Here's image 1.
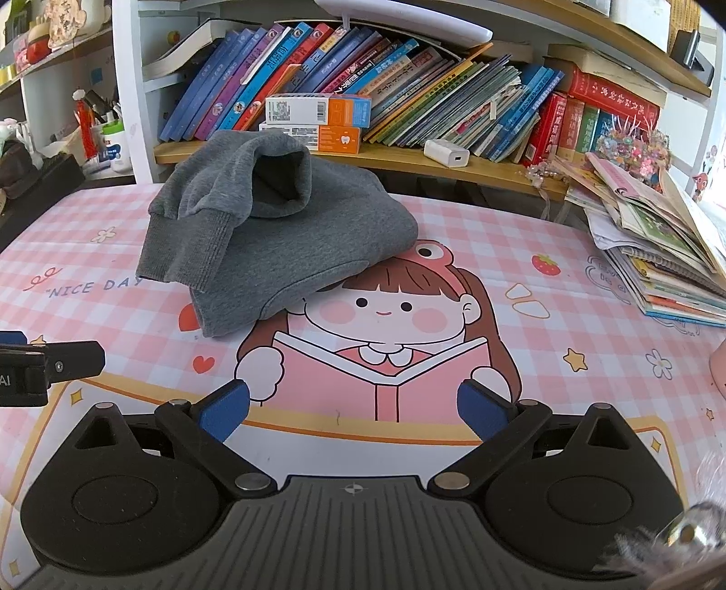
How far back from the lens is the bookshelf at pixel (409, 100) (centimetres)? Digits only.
41.5
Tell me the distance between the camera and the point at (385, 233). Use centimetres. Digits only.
28.5
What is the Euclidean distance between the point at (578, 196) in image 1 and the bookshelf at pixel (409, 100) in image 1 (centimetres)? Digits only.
26.8
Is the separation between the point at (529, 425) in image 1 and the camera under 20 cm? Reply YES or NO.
YES
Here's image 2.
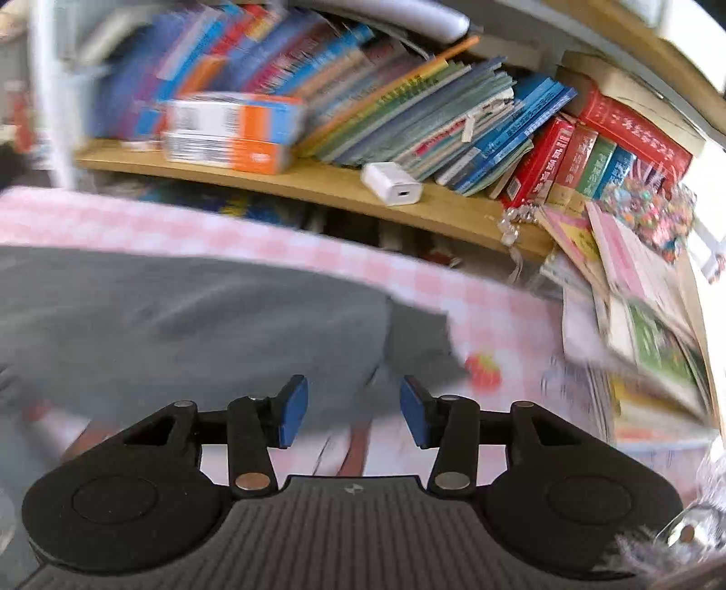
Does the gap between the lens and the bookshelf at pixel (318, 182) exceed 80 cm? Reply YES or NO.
NO
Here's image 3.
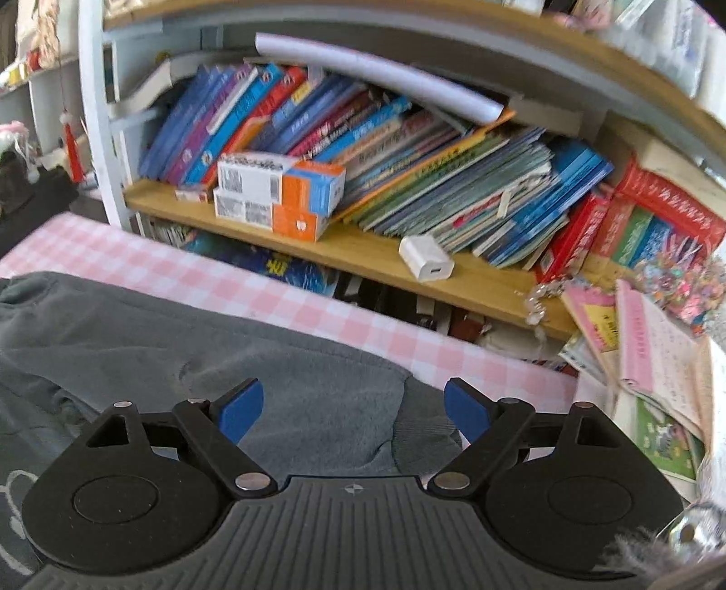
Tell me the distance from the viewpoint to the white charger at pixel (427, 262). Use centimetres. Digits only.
33.8
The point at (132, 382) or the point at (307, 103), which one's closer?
point at (132, 382)
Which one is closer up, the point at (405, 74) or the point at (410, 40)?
point at (405, 74)
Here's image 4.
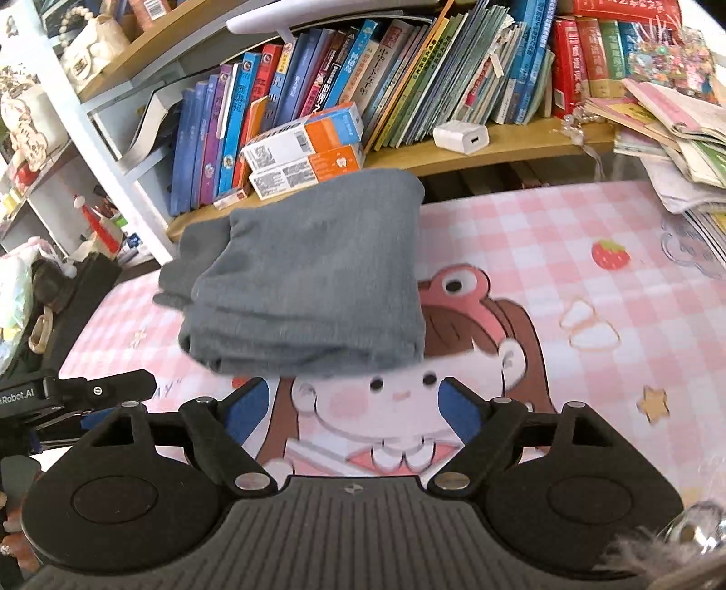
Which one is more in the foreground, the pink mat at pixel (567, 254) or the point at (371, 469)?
point at (371, 469)
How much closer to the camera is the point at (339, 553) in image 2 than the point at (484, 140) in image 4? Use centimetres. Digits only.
28.8
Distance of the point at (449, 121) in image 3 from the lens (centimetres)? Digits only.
28.7
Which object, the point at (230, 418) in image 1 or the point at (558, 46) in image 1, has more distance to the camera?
point at (558, 46) in image 1
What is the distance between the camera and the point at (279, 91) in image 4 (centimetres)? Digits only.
36.5
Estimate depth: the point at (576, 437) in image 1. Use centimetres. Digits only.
6.4
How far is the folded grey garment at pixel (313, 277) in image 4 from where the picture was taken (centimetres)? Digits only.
22.5
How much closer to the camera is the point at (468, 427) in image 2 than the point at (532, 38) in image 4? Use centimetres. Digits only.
19.1
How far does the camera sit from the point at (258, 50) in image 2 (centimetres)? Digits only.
28.9
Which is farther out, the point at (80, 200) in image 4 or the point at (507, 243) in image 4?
point at (80, 200) in image 4
